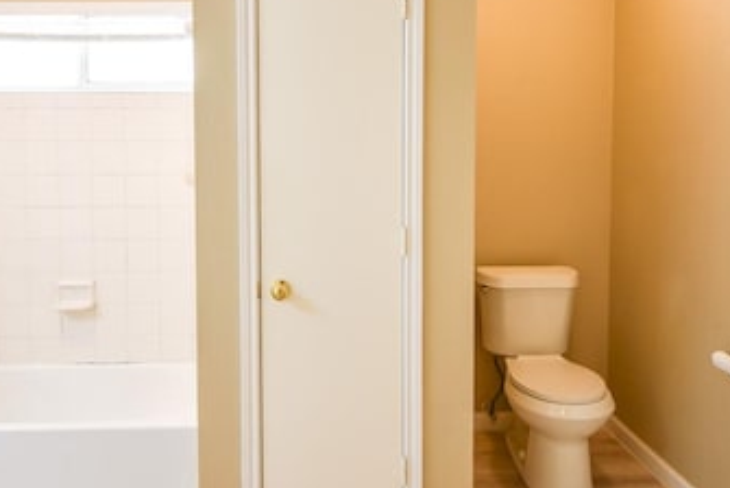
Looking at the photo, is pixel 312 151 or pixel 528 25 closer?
pixel 312 151

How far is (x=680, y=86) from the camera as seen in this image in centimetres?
225

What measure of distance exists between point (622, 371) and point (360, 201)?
173cm

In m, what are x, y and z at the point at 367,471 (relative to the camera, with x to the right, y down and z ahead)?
(-0.01, 0.72, 1.90)

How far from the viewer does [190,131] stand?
260 cm

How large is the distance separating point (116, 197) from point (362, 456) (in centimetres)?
165

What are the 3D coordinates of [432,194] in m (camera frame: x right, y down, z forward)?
(0.20, -0.16, 1.79)

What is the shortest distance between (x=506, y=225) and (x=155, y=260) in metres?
1.70

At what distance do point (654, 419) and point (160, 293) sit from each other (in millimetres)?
2258

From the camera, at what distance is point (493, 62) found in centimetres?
267

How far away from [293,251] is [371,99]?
0.54 metres

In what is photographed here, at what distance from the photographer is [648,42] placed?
244cm

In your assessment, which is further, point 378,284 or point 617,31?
point 617,31

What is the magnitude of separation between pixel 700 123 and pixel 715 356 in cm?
83

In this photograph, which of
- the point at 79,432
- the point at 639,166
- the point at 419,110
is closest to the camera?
the point at 419,110

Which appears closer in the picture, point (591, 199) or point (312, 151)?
point (312, 151)

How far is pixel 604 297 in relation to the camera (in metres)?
2.88

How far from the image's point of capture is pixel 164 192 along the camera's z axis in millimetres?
2635

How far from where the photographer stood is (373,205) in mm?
1780

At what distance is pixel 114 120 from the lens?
256cm

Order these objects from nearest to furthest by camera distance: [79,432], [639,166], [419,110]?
1. [419,110]
2. [79,432]
3. [639,166]

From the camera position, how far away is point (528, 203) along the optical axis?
9.11 feet

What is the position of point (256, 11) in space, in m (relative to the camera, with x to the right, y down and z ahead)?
(-0.34, -0.71, 1.64)
